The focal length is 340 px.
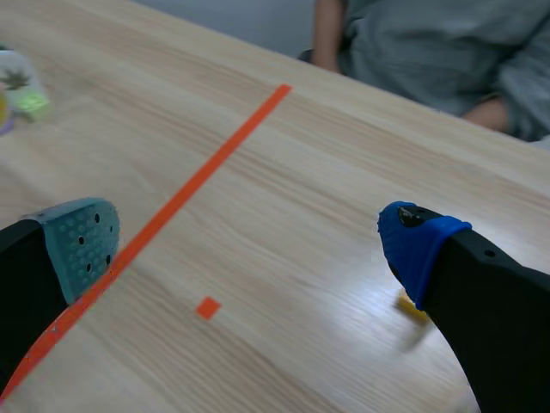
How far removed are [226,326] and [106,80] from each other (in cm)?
45.4

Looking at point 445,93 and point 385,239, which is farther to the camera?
point 445,93

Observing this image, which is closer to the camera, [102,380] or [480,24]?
[102,380]

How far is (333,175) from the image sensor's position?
1.403 ft

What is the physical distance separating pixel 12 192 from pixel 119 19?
1.333ft

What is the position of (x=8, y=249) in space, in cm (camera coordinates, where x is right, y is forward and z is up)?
(-6.2, 7.6, -1.0)

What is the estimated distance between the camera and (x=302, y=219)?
0.395m

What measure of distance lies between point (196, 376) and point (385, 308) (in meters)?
0.194

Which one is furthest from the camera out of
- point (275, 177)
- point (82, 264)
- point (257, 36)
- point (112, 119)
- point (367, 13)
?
point (257, 36)

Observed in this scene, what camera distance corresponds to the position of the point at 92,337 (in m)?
0.334

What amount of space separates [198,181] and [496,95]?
54.9 centimetres

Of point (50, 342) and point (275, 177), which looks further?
point (275, 177)

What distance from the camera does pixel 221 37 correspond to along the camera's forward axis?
597mm

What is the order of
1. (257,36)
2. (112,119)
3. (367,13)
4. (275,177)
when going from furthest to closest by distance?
(257,36), (367,13), (112,119), (275,177)

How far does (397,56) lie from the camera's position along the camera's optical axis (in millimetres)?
617

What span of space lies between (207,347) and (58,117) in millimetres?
423

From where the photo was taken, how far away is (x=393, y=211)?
0.102 meters

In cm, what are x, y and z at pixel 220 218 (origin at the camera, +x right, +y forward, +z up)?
(-7.1, 40.1, -1.7)

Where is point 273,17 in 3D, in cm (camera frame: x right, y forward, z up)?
(-2.0, 108.7, 61.0)

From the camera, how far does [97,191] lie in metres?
0.429

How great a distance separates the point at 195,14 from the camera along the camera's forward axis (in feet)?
3.754

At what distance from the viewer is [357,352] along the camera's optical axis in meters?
0.317

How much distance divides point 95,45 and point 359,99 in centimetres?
48.4
